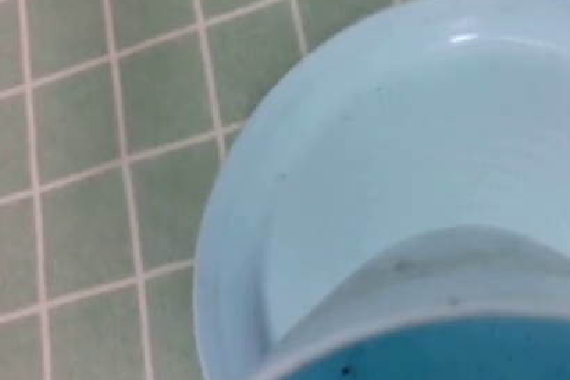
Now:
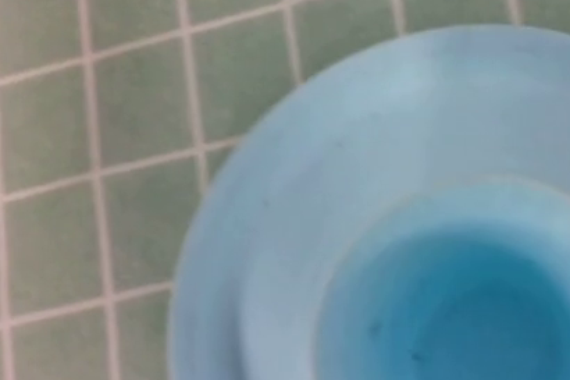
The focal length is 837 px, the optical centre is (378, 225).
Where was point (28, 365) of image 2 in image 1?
[65, 342]
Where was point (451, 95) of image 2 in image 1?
[448, 60]
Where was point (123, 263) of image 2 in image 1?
[150, 242]
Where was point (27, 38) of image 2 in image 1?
[57, 43]
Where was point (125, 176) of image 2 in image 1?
[150, 161]
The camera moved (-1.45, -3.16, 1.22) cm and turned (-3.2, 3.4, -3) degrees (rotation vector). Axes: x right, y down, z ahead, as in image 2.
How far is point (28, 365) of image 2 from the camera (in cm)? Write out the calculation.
Same point in image 1: (65, 342)
Lens distortion: small
With the camera's turn undone = (65, 342) rotated by (3.2, -3.4, 3) degrees = (4, 279)
Disparity in y = 279 - 365 = -86 px
Pixels from centre = 279 - 225 = 54 px
Depth = (focal length × move down - pixels from centre × move ahead) / disparity = (837 × (-3.16) - 54 × 1.22) / (-86) = (-2644.92 - 65.88) / (-86) = -2710.8 / (-86) = 31.5 cm
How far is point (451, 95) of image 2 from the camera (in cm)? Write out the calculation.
Same point in image 1: (448, 60)
Lens distortion: small
With the camera's turn undone = (448, 60) rotated by (3.2, -3.4, 3) degrees = (409, 14)
Disparity in y = 14 - 95 = -81 px
Pixels from centre = 14 - 225 = -211 px
Depth = (focal length × move down - pixels from centre × move ahead) / disparity = (837 × (-3.16) - (-211) × 1.22) / (-81) = (-2644.92 - (-257.42)) / (-81) = -2387.5 / (-81) = 29.5 cm
